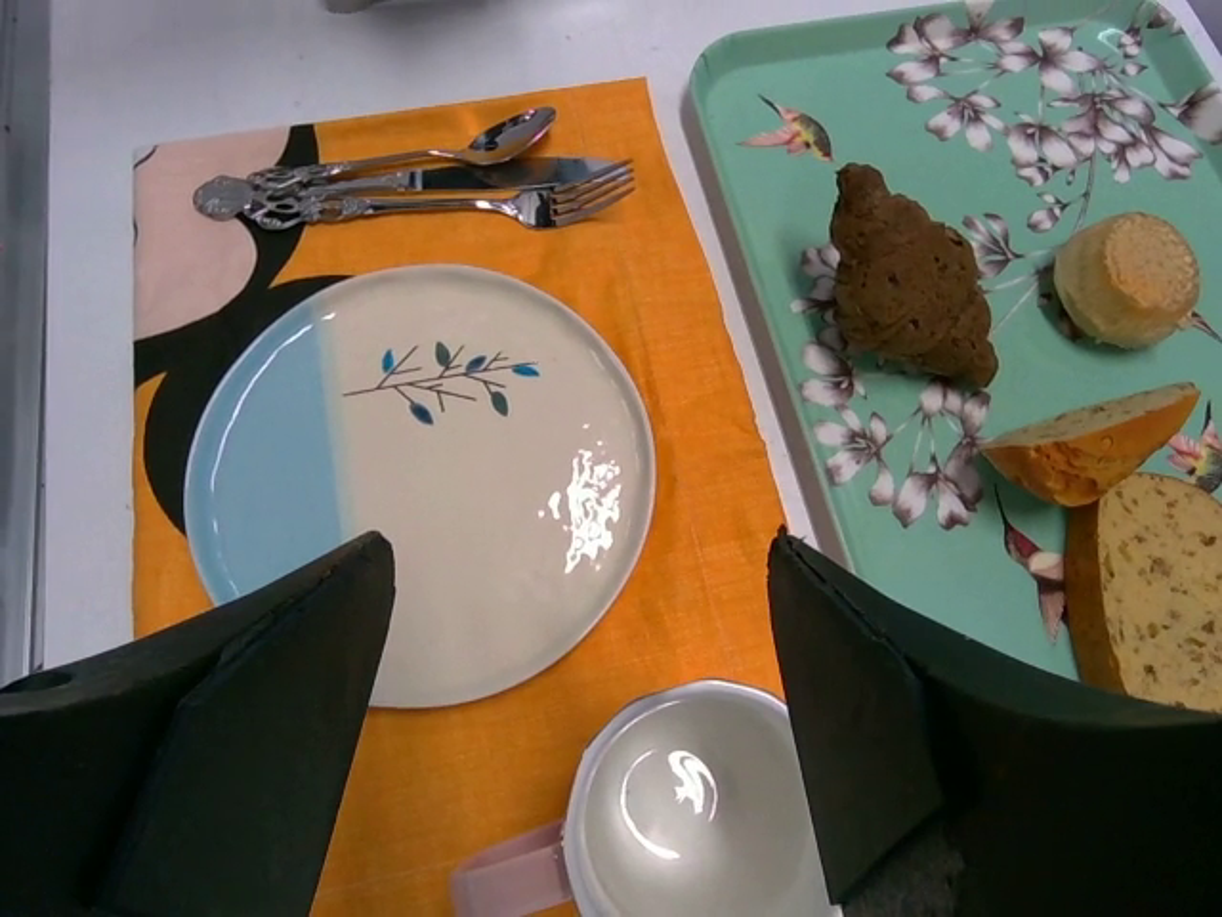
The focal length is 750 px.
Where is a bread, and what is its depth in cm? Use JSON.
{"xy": [1079, 453], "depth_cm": 31.2}
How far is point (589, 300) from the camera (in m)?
0.383
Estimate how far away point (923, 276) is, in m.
0.342
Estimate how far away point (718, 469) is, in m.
0.355
